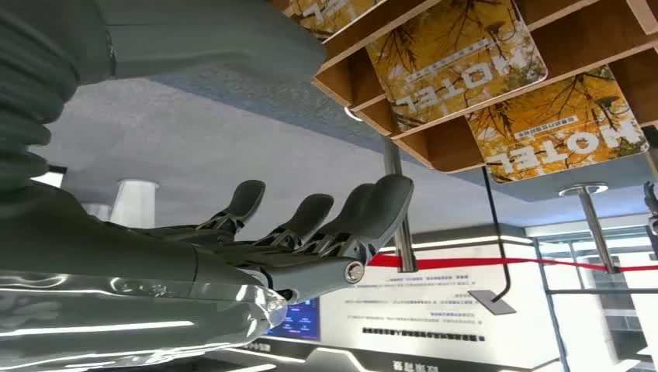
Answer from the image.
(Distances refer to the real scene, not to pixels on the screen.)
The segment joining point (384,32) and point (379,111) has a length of 0.033 meters.
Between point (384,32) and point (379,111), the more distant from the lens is point (379,111).
